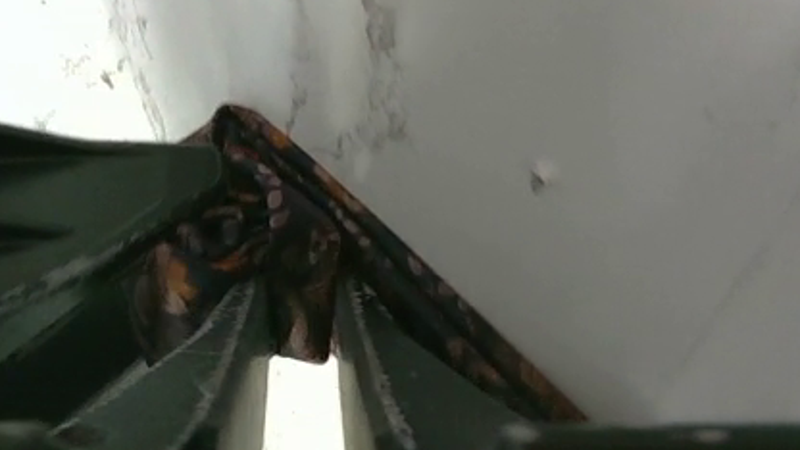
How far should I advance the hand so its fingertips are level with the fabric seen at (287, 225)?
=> 0.7 cm
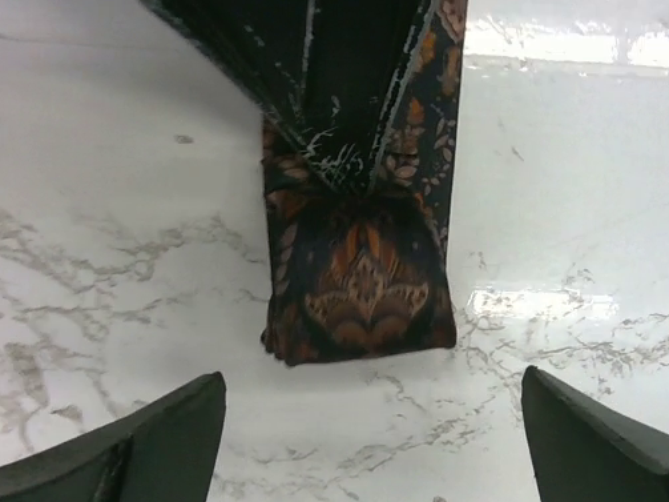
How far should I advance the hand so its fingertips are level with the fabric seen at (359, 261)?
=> 2.0 cm
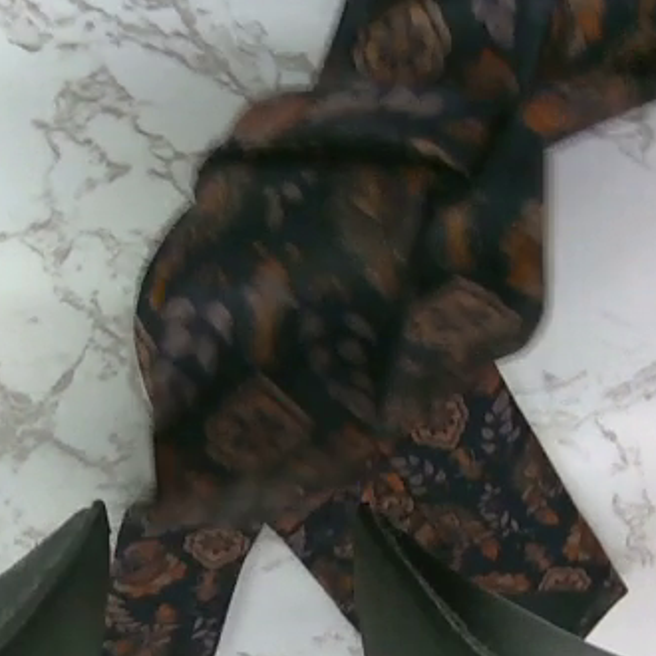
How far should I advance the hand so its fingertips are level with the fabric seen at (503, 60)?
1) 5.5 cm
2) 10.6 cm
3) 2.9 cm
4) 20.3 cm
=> 1
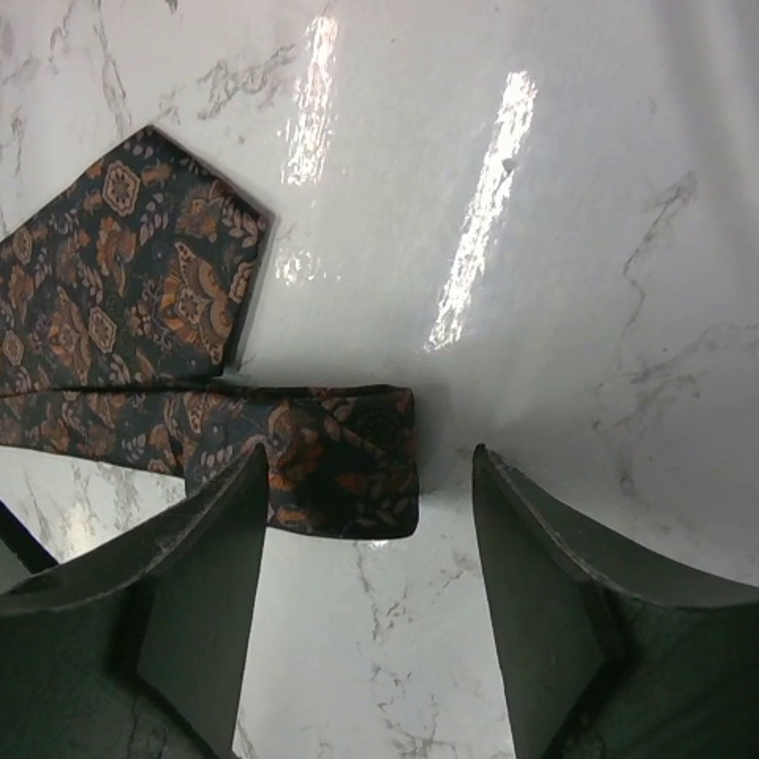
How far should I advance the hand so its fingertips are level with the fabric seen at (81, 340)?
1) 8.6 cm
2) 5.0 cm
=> 1
